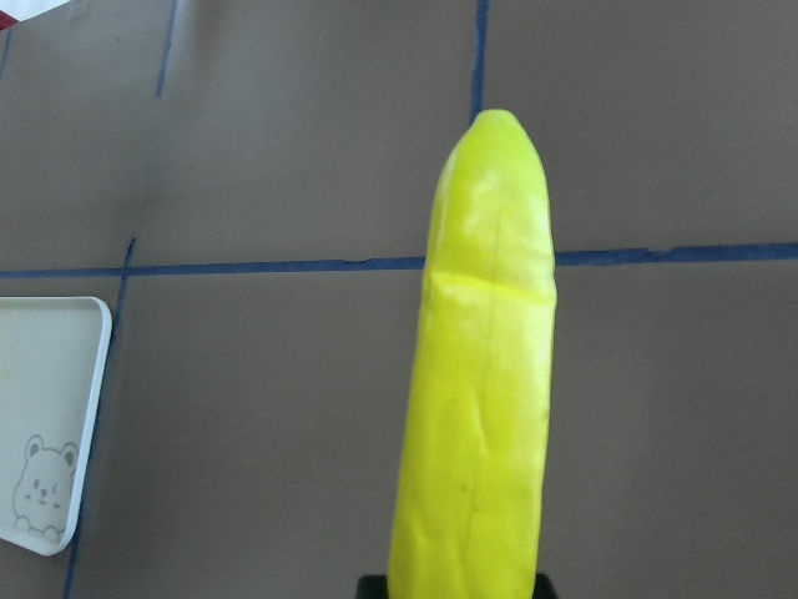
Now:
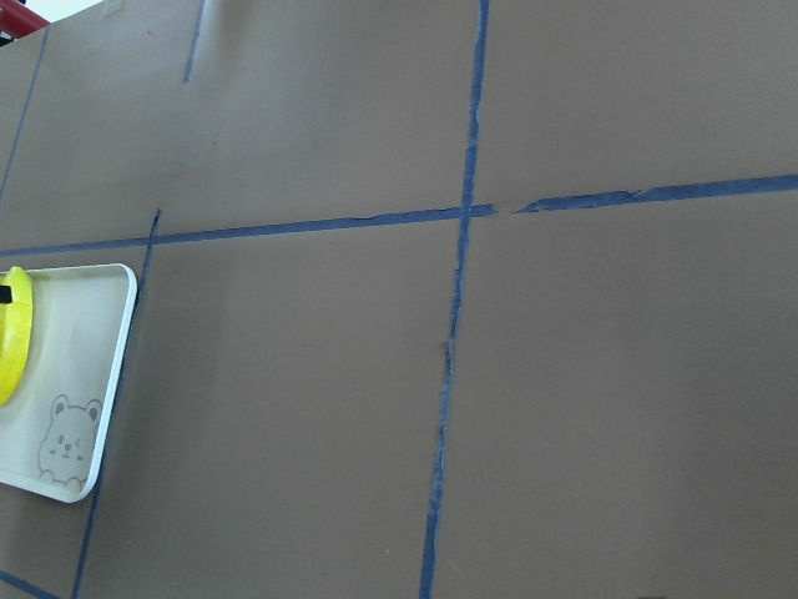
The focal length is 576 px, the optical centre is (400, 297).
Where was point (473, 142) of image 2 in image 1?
hidden
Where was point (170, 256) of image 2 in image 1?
[146, 290]
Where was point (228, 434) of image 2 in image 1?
[215, 489]
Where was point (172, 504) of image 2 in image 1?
[156, 562]
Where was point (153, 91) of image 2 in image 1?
[124, 105]
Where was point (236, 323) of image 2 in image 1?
[220, 368]
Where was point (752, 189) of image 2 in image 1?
out of view
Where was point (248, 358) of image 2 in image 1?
[234, 407]
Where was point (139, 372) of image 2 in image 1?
[116, 415]
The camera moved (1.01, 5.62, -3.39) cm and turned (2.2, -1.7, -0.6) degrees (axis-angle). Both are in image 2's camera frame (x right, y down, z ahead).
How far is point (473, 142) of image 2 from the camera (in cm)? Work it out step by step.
In image 1: hidden, so can't triangulate
Estimated depth ≈ 46.8 cm
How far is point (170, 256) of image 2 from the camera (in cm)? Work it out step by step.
In image 1: (146, 290)
Lens distortion: small
Corrected for the turn = (146, 290) rotated by (-2.2, 1.7, 0.6) degrees = (166, 310)
Parallax in y = 310 − 256 = 54 px
Pixels from centre = 310 − 297 = 13 px
Depth = (focal length × move down − pixels from centre × move ahead) / parallax = (576 × 5.62 − 13 × (-3.39)) / 54 = (3237.12 − (-44.07)) / 54 = 3281.19 / 54 = 60.8 cm
